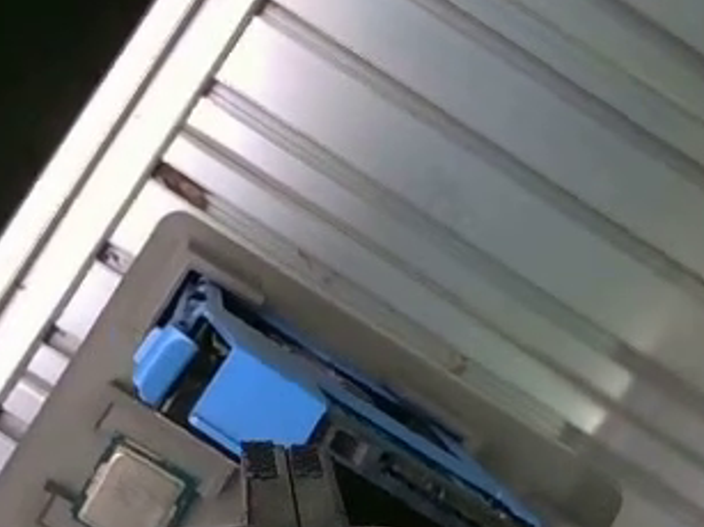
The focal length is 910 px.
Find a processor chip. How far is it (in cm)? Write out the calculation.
Pixel: (136, 498)
Edges: (92, 476), (172, 524)
Size in pixels = √((172 - 92)² + (524 - 476)²) = 93 px
Physical size ≈ 3.6 cm
Depth = focal length × physical size / size in pixels = 910 × 3.6 / 93 = 35.2 cm
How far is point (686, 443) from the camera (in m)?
0.370
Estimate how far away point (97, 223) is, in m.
0.370
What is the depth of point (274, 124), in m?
0.374
